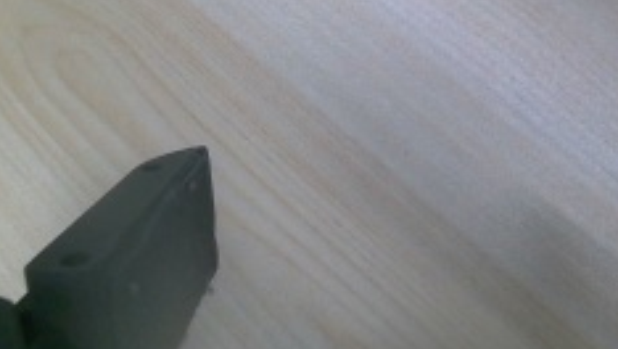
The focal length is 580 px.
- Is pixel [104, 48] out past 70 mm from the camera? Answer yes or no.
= Yes
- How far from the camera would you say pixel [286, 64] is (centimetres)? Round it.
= 15
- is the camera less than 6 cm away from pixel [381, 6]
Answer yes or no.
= No
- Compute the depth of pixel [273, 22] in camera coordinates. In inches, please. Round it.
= 6
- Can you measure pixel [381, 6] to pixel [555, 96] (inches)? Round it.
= 2
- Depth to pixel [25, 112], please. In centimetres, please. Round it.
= 17
